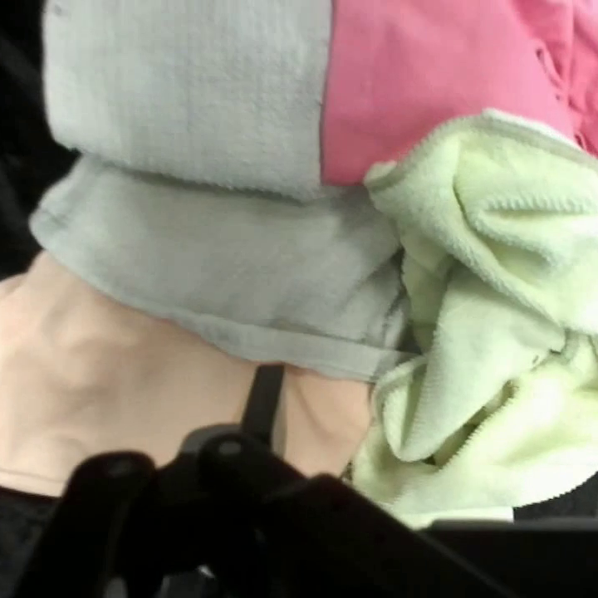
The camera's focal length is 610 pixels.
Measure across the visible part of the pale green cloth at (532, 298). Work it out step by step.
Physical span ≈ 15.7 cm
Edges: (523, 504), (540, 124)
Span in pixels = sqrt((540 - 523)^2 + (504 - 124)^2) = 380 px
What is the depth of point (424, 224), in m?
0.240
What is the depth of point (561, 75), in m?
0.348
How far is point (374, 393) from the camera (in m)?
0.292
